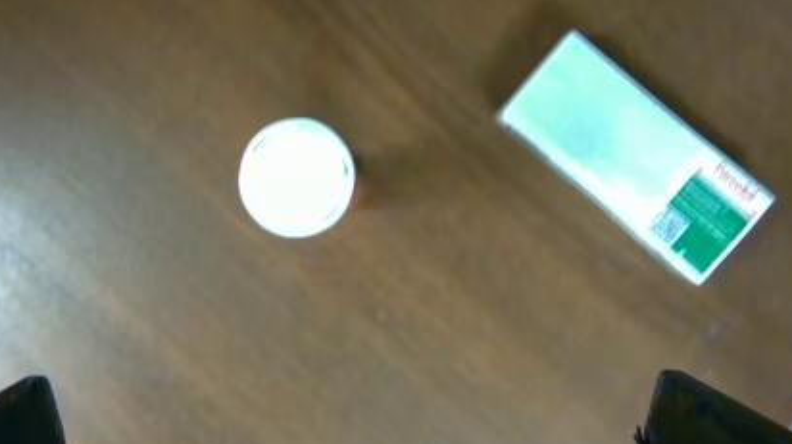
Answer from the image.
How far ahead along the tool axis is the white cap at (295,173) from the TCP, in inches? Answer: 3.9 inches
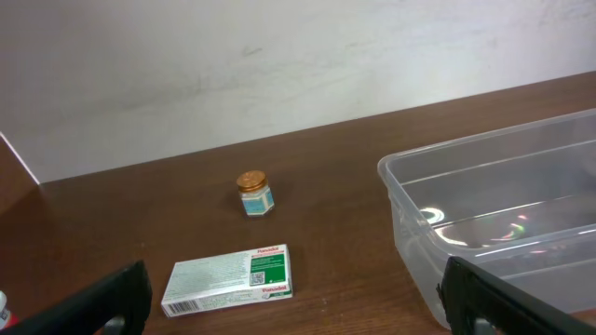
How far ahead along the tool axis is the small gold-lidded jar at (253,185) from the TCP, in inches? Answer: 10.6 inches
